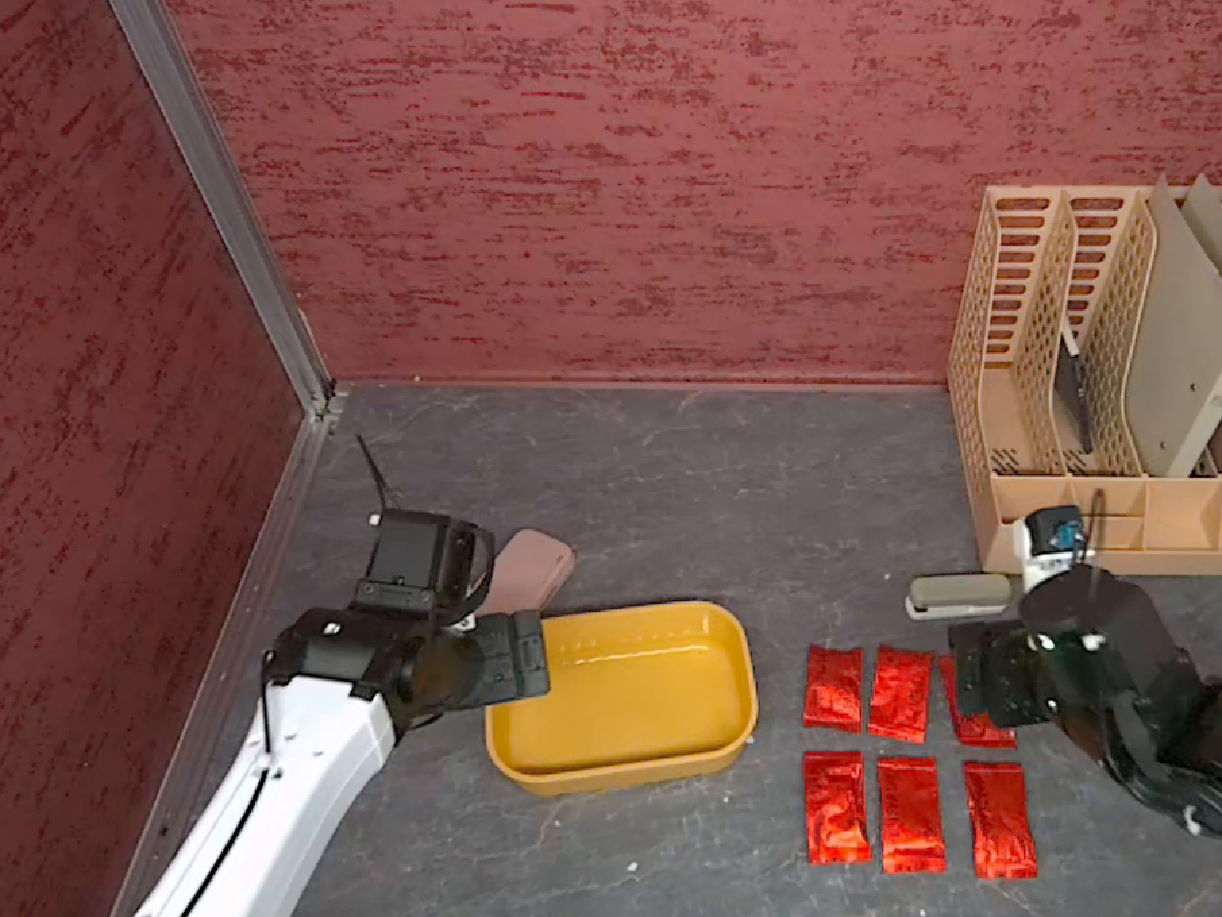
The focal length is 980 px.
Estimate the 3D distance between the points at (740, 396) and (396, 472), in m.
0.43
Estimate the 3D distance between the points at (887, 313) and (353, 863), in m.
0.82
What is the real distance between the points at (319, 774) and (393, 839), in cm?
43.6
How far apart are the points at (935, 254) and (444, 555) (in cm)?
70.6
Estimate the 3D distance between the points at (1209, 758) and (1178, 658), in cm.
6.2
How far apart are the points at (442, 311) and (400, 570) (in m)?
0.64
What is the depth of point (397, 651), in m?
0.55
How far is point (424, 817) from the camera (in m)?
0.89
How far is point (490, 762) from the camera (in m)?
0.86
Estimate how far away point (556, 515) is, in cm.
111.7
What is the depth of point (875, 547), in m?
1.08
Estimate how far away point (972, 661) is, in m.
0.67
